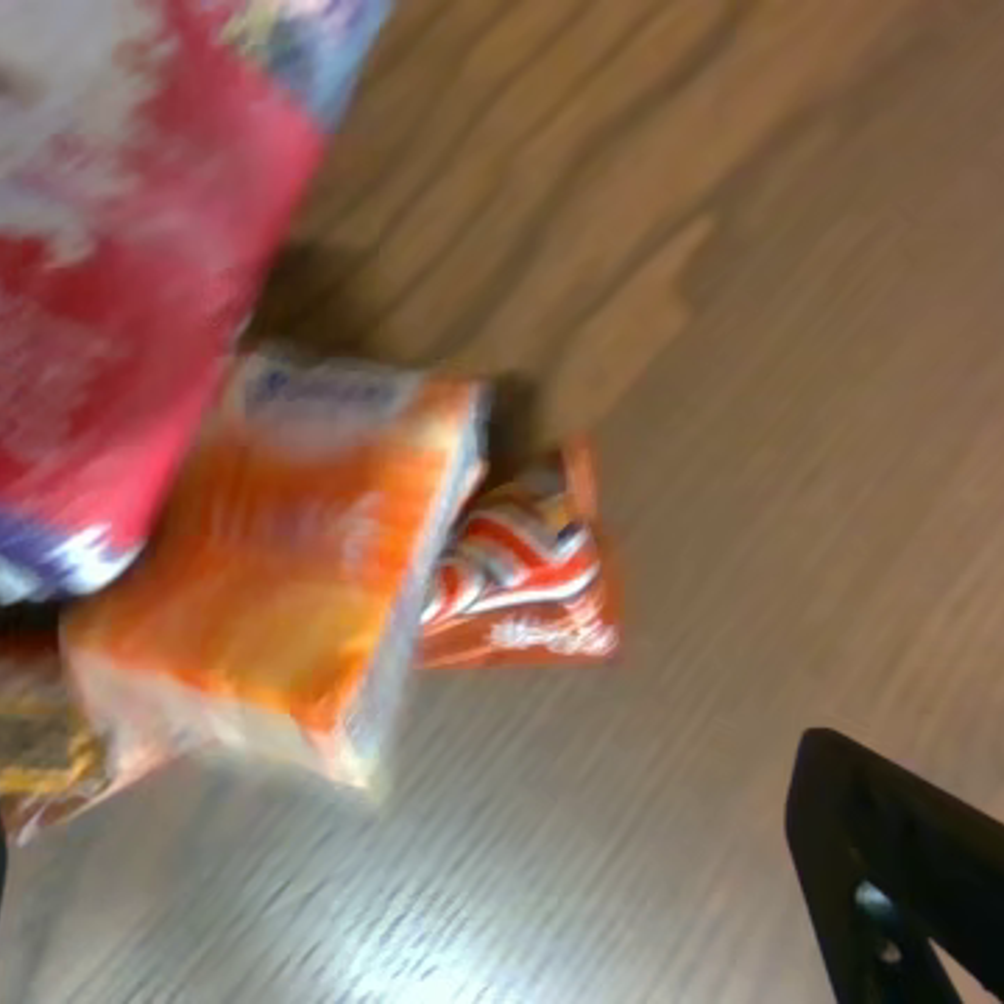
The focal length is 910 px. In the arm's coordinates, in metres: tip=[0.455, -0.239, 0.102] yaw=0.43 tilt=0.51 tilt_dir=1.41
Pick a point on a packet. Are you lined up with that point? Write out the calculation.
Packet: pixel (241, 651)
Going straight down, the gripper lands at: (271, 709)
Gap right in the picture ~ -0.004 m
Gap up in the picture ~ 0.008 m
Picture right, in the arm's axes = (cos(yaw), sin(yaw)) = (cos(0.43), sin(0.43)) = (0.909, 0.417)
Picture up, in the arm's axes = (-sin(yaw), cos(yaw)) = (-0.417, 0.909)
Move = gap right * picture right + gap up * picture up = -0.004 * (0.909, 0.417) + 0.008 * (-0.417, 0.909) = (-0.007, 0.006) m
New position = tip + move = (0.455, -0.239) + (-0.007, 0.006) = (0.448, -0.233) m
Distance to move = sqrt((-0.007)**2 + 0.006**2) = 0.009 m
Lined up (within 0.02 m)? 0.009 < 0.02, so yes
